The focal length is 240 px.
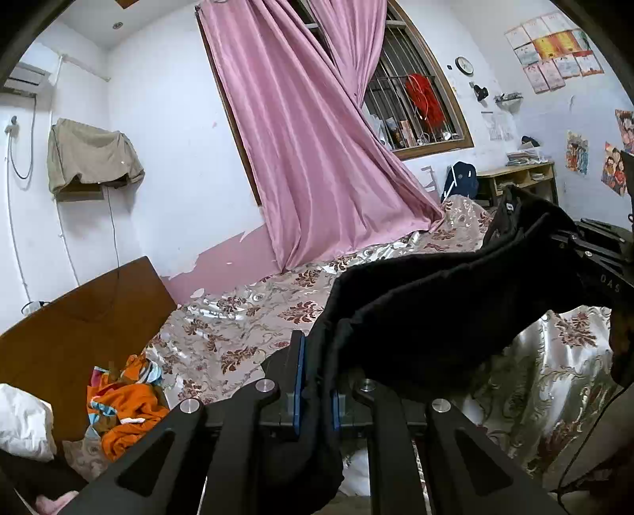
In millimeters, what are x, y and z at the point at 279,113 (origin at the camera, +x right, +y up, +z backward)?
(-202, 984, -1232)

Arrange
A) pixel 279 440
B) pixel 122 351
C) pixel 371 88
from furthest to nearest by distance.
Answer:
pixel 371 88 > pixel 122 351 > pixel 279 440

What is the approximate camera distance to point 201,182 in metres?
1.40

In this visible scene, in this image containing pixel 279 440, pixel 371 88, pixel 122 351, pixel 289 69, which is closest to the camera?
pixel 279 440

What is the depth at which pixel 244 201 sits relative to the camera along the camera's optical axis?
1.46 m

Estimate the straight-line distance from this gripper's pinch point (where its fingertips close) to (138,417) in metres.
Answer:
0.70

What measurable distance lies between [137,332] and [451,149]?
95.41 inches

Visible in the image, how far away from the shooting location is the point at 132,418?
0.46m

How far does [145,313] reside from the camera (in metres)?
1.16

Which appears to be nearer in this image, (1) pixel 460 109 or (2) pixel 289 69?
(2) pixel 289 69

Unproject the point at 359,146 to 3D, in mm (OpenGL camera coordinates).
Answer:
(291, 810, -1359)

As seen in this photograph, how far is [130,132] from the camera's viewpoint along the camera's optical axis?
1.22 metres

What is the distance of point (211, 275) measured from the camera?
157.6 centimetres

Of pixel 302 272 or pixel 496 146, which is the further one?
pixel 496 146

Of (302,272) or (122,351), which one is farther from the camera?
(302,272)

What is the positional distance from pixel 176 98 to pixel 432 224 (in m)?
1.99

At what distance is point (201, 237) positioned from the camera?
1500 millimetres

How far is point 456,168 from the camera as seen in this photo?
4.610 feet

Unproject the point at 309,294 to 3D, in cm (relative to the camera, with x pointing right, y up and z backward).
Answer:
(-1.5, -7.1, -97.6)

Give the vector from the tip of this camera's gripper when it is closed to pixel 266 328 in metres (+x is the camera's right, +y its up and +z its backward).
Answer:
(-0.157, -0.141, -0.669)

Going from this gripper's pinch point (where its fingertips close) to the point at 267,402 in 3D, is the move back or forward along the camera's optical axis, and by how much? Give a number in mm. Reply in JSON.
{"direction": "back", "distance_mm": 57}

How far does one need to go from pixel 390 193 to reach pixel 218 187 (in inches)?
43.04

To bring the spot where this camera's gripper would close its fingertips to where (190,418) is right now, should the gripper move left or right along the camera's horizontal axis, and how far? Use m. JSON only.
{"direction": "left", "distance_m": 0.038}

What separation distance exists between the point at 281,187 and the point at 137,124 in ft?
4.30

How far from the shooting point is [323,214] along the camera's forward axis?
1.47 m

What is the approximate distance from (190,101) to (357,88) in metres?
1.16

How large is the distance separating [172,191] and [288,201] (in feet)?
2.69
